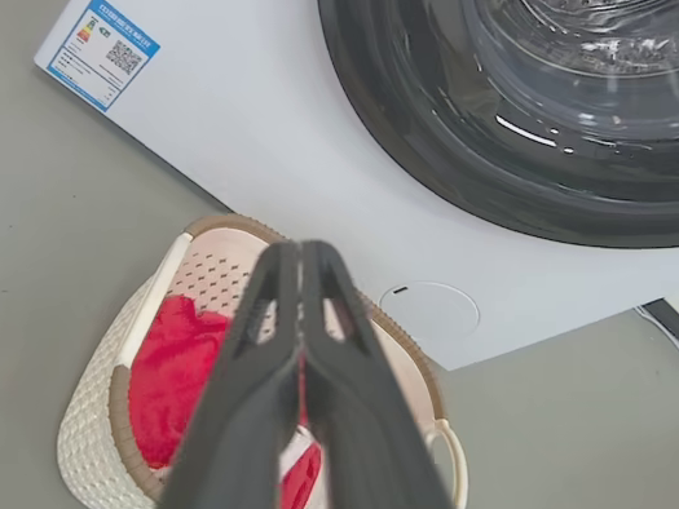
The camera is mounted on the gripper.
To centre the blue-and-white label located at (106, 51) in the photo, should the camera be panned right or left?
Left.

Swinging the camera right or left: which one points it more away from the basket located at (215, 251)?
Right.

